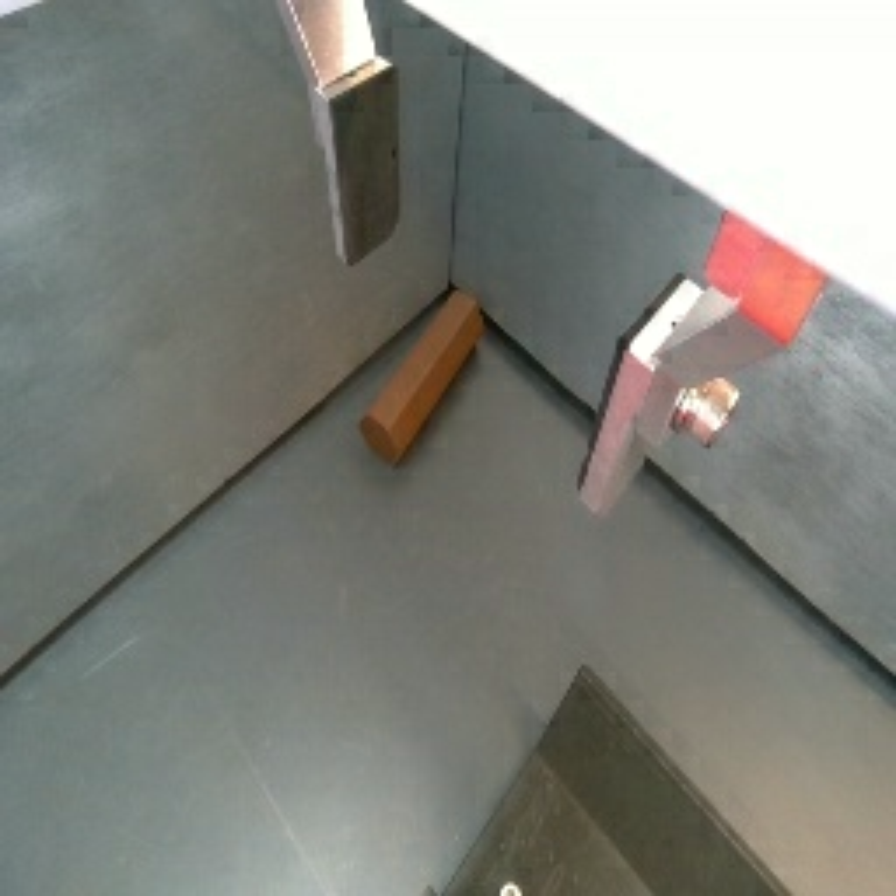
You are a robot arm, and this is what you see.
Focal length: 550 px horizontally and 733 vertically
Give your best guess for how wide the slim dark-brown faceted hexagon peg is. Answer in a sentence. Answer: To fit around the slim dark-brown faceted hexagon peg, the fingers should spread 3.2 centimetres.
What's the depth to the slim dark-brown faceted hexagon peg? Answer in a sentence. Answer: The estimated depth of the slim dark-brown faceted hexagon peg from the camera is 34.2 centimetres.
